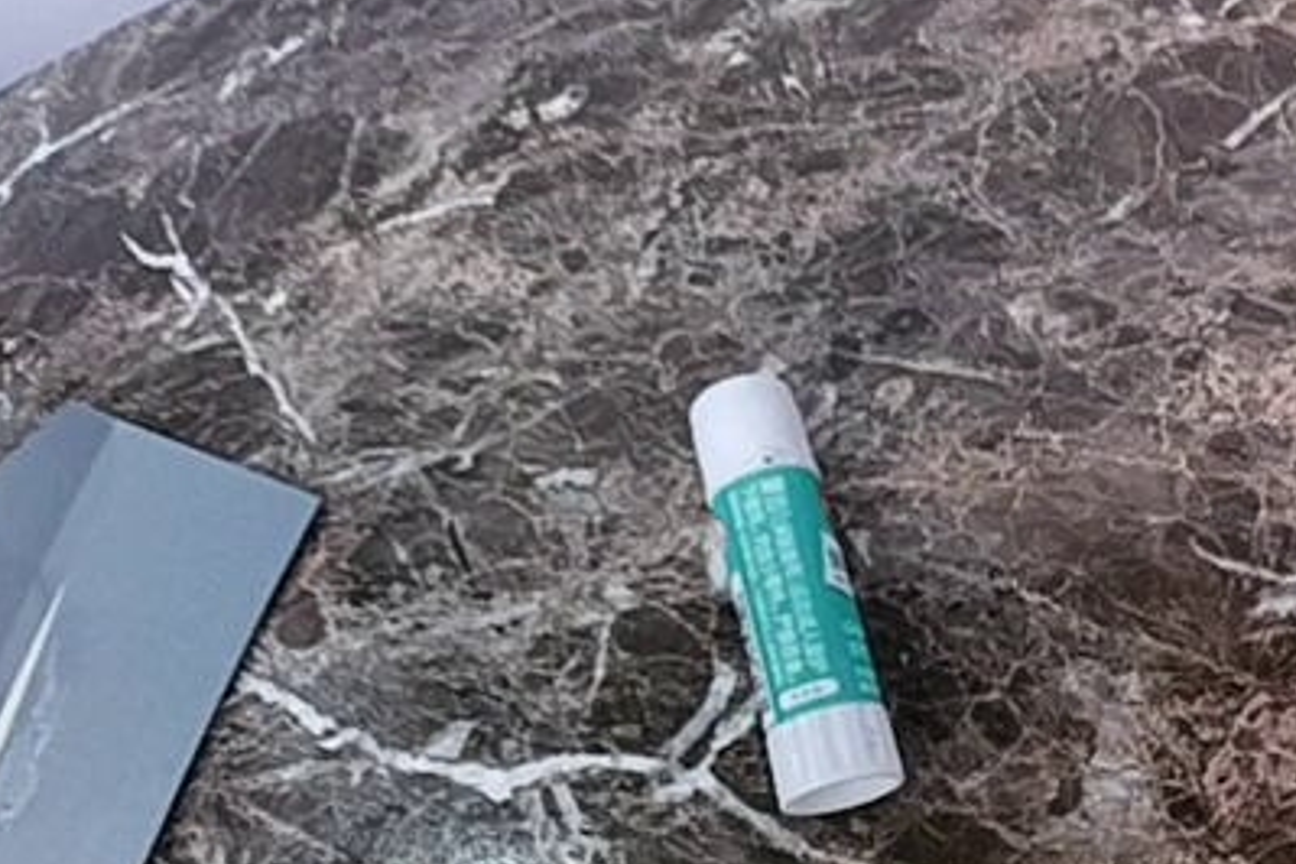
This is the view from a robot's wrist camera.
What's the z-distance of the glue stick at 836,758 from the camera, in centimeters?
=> 19.2 cm
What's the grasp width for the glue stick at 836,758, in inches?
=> 0.9 in
